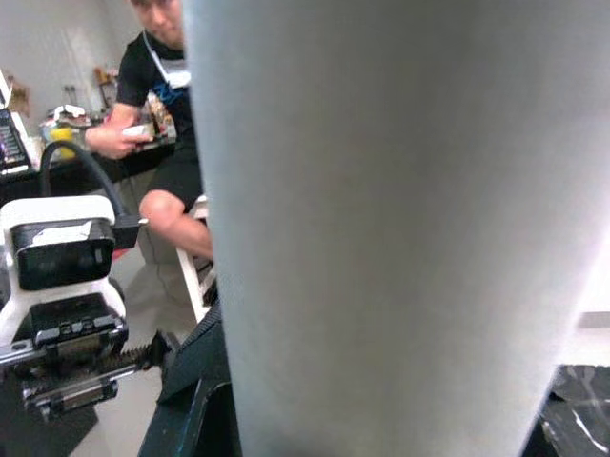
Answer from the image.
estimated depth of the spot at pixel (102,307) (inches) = 8.8
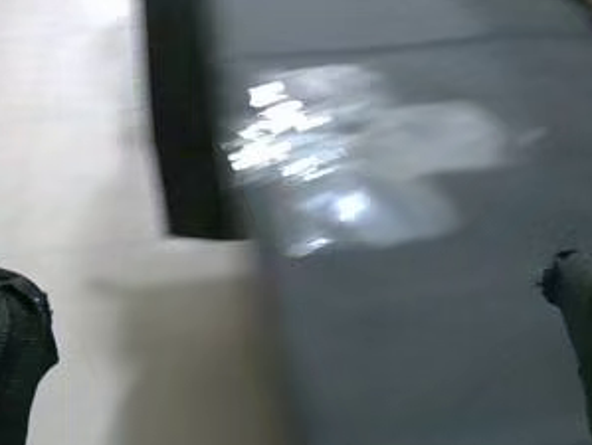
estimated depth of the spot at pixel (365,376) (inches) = 9.0
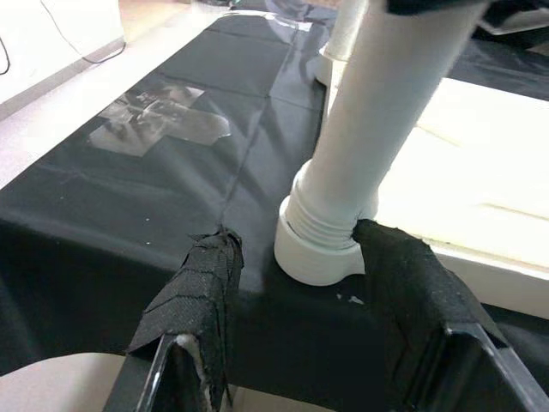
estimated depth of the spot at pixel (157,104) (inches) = 11.2
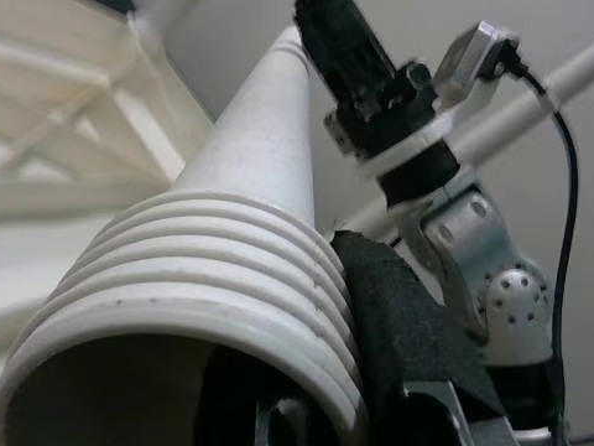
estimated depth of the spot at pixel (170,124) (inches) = 19.5
